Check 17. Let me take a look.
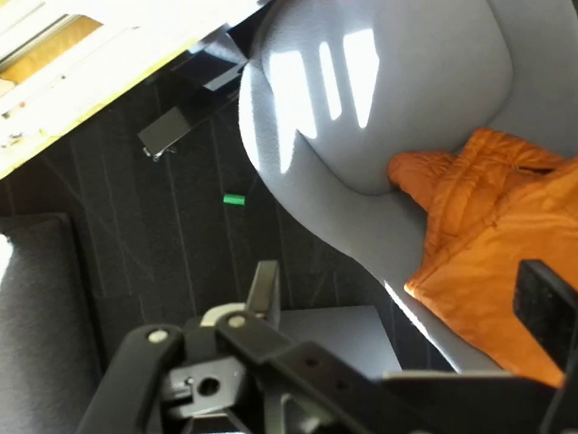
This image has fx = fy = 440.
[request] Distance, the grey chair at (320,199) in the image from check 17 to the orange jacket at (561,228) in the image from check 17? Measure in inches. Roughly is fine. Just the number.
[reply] 18
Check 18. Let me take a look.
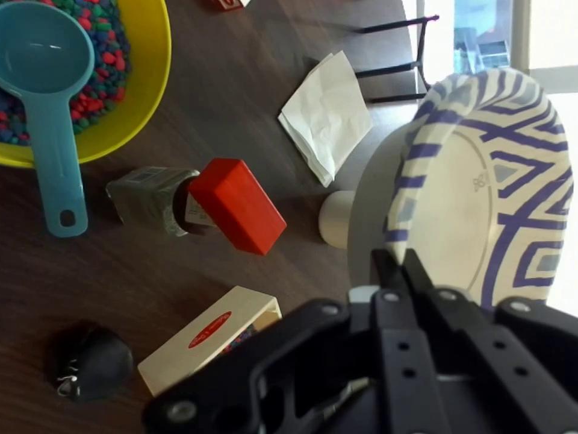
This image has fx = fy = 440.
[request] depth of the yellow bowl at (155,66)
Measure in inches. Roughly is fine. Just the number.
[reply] 13
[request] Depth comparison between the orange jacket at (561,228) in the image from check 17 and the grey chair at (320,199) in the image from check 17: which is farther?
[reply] grey chair
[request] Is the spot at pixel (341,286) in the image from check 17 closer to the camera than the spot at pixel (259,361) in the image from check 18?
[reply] No
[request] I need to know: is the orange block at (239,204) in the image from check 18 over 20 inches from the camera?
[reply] No
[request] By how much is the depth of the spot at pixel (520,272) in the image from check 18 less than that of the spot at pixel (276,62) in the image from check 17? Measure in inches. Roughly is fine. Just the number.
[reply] 25
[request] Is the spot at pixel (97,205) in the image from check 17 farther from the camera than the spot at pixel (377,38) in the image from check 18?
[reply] Yes
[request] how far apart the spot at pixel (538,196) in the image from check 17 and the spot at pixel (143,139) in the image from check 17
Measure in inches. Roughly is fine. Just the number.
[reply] 37
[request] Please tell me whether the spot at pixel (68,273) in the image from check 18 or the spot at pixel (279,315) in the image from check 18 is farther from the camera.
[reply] spot at pixel (279,315) in the image from check 18
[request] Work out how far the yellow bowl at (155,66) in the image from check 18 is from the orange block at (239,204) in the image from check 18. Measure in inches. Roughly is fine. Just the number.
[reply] 5
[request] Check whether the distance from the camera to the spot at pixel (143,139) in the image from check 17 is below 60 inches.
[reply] Yes
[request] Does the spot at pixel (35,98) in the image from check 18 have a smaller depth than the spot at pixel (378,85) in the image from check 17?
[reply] Yes
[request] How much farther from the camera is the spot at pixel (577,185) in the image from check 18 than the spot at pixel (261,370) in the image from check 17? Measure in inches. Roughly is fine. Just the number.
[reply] 31
